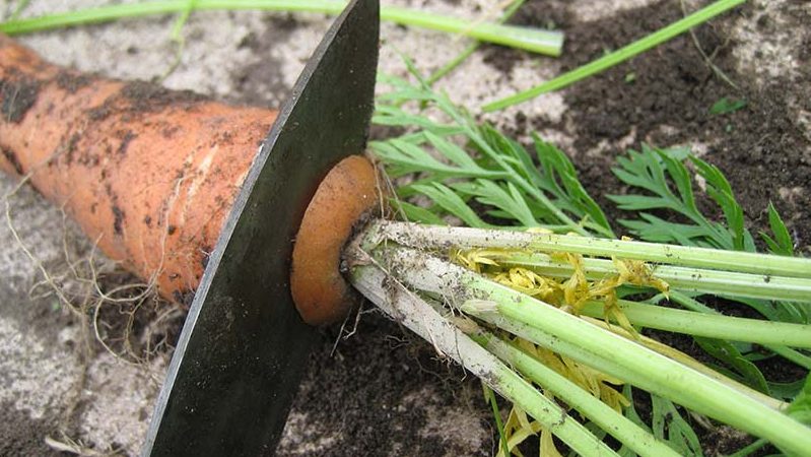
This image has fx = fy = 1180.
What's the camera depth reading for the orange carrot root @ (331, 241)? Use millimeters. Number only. 272
